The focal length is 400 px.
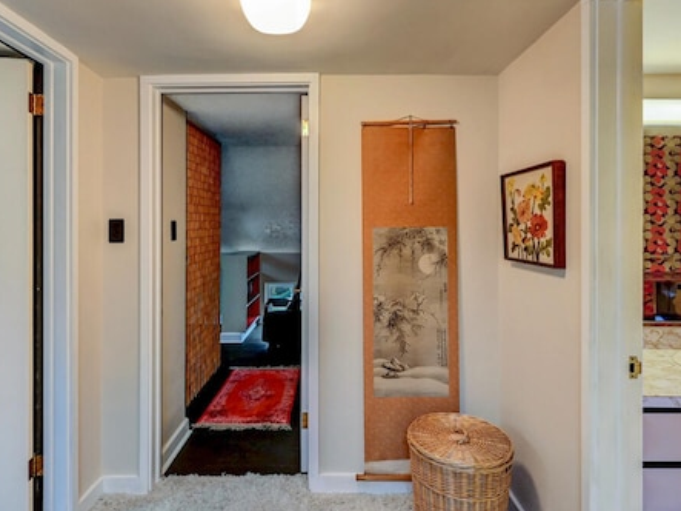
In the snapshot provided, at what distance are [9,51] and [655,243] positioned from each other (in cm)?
327

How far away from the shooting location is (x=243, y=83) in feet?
6.64

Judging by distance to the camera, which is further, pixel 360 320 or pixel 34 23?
pixel 360 320

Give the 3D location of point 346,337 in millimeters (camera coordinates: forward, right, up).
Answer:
(2181, 26, -427)

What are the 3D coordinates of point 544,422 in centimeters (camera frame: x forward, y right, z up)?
(176, 84, -68)

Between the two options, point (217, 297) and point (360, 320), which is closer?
point (360, 320)

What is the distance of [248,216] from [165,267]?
9.06 ft

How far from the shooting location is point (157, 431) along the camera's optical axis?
2.22 m

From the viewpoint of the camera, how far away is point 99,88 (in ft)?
6.61

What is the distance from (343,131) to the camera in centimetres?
211

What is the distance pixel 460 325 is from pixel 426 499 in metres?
0.82

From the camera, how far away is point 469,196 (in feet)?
7.09

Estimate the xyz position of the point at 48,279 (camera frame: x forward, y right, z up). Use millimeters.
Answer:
(1776, -1320, -103)

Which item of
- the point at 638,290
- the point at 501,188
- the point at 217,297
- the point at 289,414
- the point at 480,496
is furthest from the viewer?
the point at 217,297

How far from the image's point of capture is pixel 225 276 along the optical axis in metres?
5.02

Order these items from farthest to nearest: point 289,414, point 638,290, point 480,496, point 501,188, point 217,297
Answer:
point 217,297, point 289,414, point 501,188, point 480,496, point 638,290

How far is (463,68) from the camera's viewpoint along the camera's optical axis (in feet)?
6.58

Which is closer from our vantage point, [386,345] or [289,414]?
[386,345]

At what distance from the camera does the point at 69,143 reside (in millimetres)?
1771

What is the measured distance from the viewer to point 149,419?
215 cm

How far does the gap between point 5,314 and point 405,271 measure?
1.85 m

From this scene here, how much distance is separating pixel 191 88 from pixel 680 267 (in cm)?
267

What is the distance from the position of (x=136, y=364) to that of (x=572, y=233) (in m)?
2.13
